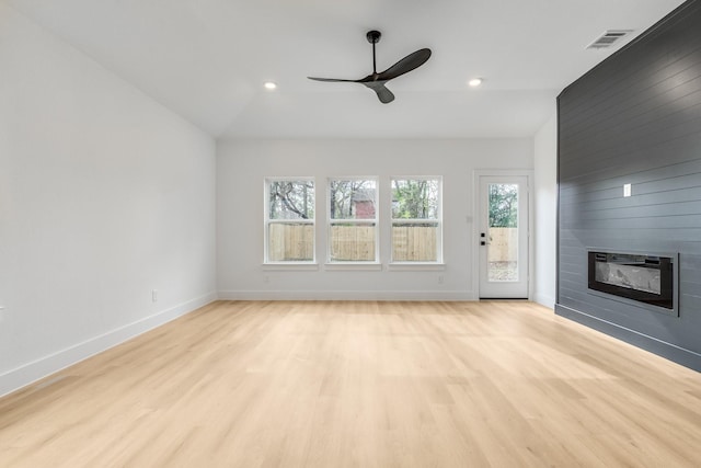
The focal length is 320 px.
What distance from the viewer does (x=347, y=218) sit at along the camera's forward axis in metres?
5.21

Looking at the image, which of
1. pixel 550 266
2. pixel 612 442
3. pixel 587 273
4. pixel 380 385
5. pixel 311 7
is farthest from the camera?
pixel 550 266

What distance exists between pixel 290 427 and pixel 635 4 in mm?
4015

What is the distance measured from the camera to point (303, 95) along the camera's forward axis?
4203 mm

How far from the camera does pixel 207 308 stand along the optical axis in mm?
4508

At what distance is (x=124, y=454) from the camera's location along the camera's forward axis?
4.94 ft

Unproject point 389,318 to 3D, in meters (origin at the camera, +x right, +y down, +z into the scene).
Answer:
(0.49, 1.06, 3.99)

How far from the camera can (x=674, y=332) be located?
8.71 feet

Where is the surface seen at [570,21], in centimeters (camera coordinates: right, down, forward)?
(191, -184, 277)

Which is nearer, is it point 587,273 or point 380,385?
point 380,385

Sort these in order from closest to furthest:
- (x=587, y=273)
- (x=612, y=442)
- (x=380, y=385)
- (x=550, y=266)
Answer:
(x=612, y=442)
(x=380, y=385)
(x=587, y=273)
(x=550, y=266)

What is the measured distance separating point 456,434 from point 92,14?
148 inches

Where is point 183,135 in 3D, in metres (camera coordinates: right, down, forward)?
(-2.19, -1.29, 4.18)

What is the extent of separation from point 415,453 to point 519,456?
0.48 meters

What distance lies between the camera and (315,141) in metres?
5.11

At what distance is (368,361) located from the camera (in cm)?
263

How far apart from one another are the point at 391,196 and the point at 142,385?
396 centimetres

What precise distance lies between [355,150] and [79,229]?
3.63 metres

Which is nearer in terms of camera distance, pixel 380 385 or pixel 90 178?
pixel 380 385

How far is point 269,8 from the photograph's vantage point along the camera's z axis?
8.52ft

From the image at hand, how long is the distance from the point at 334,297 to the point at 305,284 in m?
0.52

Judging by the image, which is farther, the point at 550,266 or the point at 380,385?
the point at 550,266

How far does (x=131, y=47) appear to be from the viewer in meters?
2.81
